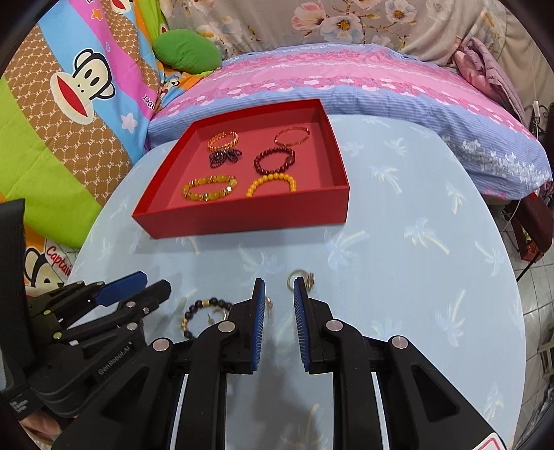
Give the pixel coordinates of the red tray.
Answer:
242,218
